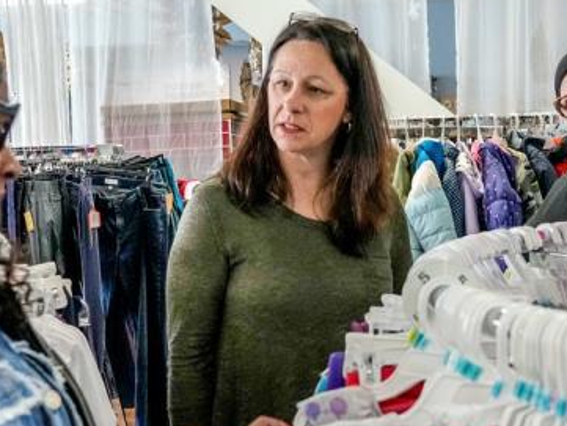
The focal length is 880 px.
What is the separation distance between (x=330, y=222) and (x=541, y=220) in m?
0.91

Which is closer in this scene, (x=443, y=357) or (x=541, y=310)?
(x=541, y=310)

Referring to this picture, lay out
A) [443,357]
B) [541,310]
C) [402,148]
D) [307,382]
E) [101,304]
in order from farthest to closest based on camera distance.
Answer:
1. [402,148]
2. [101,304]
3. [307,382]
4. [443,357]
5. [541,310]

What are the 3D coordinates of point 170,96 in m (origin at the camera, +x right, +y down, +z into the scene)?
(-0.81, -0.84, 6.34)

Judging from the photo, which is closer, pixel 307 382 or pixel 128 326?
pixel 307 382

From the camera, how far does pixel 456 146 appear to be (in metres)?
4.58

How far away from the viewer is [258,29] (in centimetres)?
592

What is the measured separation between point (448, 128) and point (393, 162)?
3491 millimetres

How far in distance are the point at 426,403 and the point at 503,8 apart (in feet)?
16.7

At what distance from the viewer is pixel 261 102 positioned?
190cm

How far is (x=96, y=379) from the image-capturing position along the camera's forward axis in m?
2.28

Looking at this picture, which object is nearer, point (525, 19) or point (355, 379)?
point (355, 379)

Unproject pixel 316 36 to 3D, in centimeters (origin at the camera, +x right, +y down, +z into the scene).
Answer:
(7, -37, 185)

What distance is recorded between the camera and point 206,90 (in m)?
6.32

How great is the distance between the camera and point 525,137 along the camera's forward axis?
4833 millimetres

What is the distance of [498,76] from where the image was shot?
18.8ft

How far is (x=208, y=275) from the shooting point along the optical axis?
1738 mm

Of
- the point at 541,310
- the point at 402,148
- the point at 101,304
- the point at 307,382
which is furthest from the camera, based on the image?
the point at 402,148

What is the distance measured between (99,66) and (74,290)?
9.82ft

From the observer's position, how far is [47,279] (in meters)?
2.60

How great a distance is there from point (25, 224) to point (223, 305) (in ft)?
6.87

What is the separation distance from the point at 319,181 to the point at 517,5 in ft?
14.1

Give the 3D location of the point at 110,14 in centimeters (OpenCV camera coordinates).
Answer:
(-122, -141, 631)
